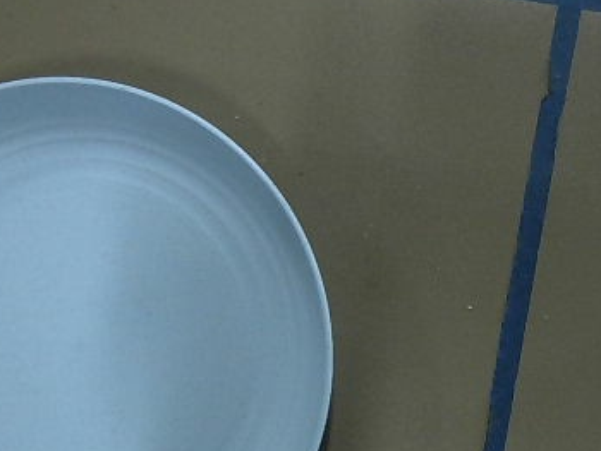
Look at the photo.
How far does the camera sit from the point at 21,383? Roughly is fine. 37 cm
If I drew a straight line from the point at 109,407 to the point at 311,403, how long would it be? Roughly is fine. 9 cm
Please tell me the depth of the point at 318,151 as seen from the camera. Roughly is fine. 35 cm
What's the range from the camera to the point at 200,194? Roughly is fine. 35 cm
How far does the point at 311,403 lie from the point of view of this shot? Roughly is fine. 33 cm
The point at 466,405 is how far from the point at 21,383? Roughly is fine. 19 cm
